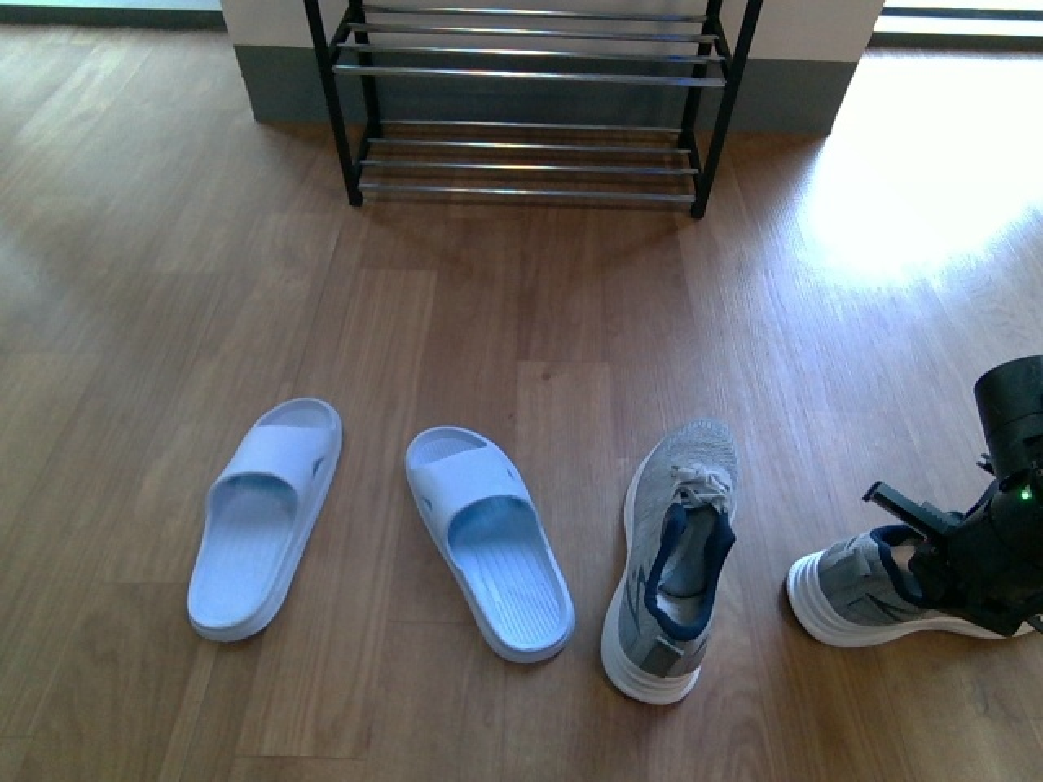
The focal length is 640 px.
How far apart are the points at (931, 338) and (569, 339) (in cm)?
46.2
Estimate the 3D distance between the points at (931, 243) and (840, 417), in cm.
39.1
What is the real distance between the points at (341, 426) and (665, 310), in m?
0.425
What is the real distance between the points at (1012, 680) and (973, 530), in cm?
22.8
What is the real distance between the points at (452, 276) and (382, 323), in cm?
12.2
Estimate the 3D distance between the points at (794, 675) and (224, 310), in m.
0.743
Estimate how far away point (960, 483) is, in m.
0.671
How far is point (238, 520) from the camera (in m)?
0.605
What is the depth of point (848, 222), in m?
0.942
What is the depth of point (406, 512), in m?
0.623
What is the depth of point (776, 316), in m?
0.817
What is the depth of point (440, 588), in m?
0.580
